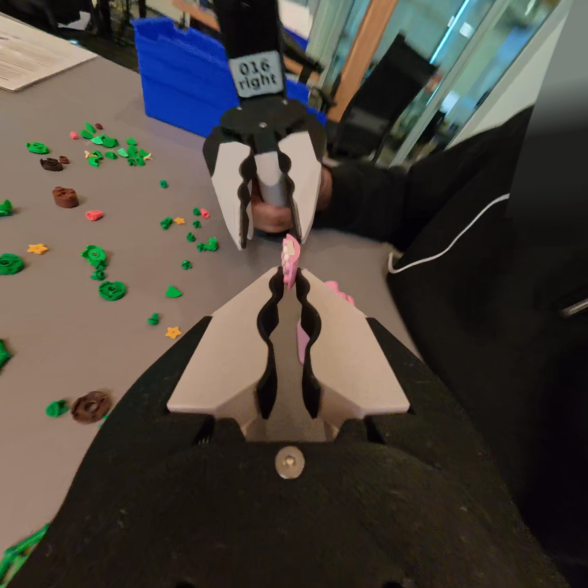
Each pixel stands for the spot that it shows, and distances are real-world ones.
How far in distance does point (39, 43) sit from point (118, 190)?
1.347ft

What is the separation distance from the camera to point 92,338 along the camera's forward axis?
0.157 m

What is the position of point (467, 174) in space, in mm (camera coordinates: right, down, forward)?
(223, -154, 317)

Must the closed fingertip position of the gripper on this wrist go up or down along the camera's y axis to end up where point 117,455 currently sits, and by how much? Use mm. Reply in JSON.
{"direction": "down", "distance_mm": 50}

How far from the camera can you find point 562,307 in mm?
195

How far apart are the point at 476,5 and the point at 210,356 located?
666.7 cm

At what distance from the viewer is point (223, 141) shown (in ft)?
0.639

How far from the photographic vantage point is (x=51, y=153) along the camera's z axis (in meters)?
0.252

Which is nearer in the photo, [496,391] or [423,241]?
[496,391]

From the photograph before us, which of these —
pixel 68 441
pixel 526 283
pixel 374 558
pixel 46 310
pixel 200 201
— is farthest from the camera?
pixel 200 201

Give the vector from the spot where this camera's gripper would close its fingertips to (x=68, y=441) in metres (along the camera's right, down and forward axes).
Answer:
(-0.112, 0.088, -0.030)

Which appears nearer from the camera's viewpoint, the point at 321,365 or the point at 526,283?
the point at 321,365

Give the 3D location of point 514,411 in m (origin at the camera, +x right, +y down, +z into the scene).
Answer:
(0.182, 0.097, 0.203)

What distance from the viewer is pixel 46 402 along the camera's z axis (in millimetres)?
129

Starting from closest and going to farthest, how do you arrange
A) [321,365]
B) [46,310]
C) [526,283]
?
[321,365]
[46,310]
[526,283]

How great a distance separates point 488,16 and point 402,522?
14.221 feet

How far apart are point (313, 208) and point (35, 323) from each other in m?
0.185

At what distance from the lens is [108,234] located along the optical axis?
0.214 metres

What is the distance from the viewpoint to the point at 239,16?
0.165 metres

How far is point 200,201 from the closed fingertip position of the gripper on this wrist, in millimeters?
208

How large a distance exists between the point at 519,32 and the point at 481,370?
17.445 ft

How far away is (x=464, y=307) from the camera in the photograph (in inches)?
9.75

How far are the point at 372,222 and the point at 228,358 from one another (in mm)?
366

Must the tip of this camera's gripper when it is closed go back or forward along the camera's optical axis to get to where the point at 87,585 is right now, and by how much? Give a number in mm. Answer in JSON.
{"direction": "back", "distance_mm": 116}

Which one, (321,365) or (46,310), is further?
(46,310)

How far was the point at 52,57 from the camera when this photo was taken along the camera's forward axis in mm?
389

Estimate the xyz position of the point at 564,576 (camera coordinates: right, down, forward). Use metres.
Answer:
(0.186, 0.195, 0.170)
